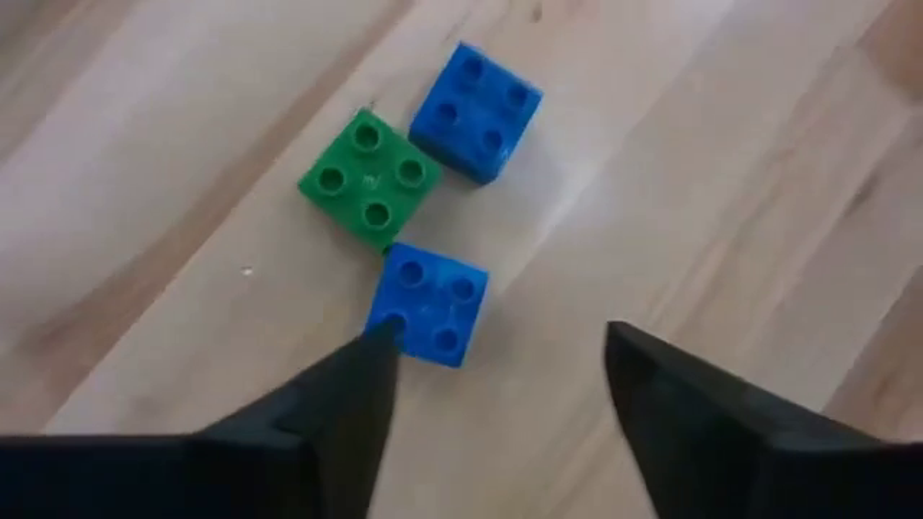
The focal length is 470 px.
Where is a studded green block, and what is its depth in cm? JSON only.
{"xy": [372, 175], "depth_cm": 13.7}
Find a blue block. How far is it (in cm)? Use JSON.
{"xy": [479, 107], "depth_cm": 14.1}
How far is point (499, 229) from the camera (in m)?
0.168
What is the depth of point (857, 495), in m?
0.046
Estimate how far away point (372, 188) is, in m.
0.137
